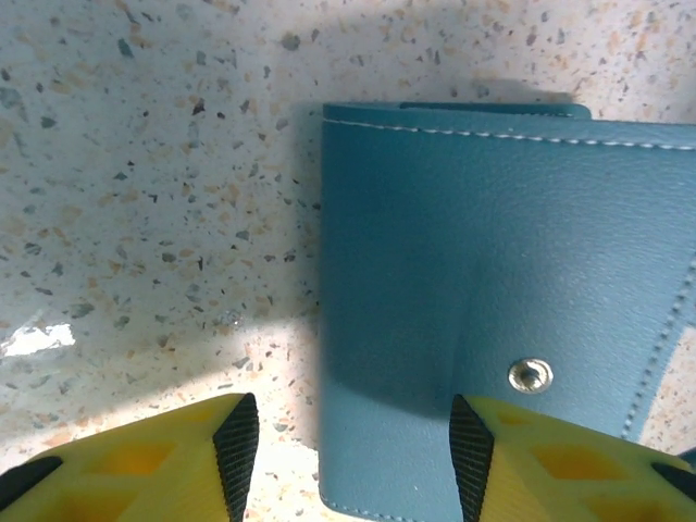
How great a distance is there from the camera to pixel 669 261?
0.261 ft

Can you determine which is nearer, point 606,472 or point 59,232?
point 606,472

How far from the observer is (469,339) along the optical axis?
0.092 metres

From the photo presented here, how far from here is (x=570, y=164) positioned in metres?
0.076

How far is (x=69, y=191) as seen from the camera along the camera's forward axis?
0.080 meters

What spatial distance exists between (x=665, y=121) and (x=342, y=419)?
13.7 centimetres

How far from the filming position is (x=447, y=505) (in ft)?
0.360

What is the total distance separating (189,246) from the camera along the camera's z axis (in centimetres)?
9.2

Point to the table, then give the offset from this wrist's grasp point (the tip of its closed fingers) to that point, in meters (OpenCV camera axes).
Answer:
(143,162), offset (-0.042, -0.054, -0.010)

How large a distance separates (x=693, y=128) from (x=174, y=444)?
10.2 centimetres

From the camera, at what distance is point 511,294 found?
0.086 meters

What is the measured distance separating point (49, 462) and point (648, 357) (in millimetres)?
109

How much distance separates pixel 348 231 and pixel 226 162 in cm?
2.9

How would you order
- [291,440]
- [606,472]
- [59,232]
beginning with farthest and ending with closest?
[291,440]
[59,232]
[606,472]

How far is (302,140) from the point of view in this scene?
0.094 metres

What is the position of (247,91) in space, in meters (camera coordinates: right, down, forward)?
(-0.020, -0.034, 0.086)

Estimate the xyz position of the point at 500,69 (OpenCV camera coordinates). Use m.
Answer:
(0.039, -0.048, 0.106)
